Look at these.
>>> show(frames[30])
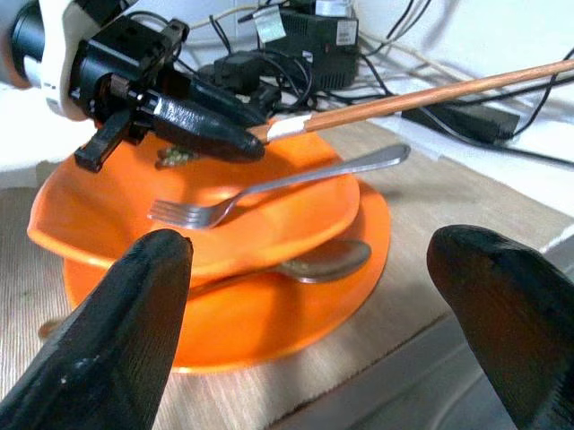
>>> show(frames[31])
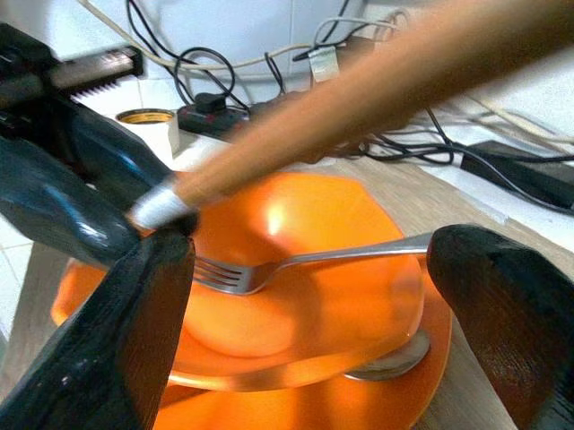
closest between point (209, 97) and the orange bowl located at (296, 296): the orange bowl located at (296, 296)
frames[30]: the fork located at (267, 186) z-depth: 243 mm
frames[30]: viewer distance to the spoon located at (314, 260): 226 mm
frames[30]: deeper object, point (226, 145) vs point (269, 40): point (269, 40)
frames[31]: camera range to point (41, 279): 265 mm
